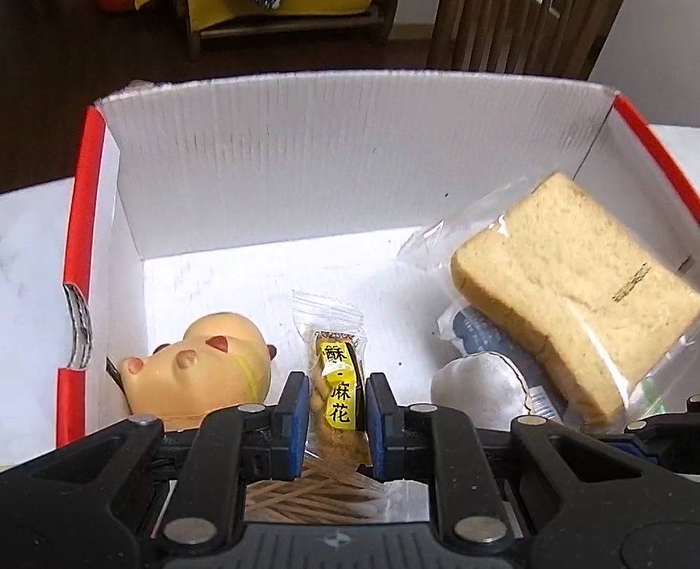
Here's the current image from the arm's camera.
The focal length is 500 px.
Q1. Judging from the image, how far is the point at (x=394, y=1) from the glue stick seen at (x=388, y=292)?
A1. glue stick not visible

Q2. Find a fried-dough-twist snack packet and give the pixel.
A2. (x=334, y=388)

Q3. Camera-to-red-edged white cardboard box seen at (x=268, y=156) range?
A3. ~22.9 centimetres

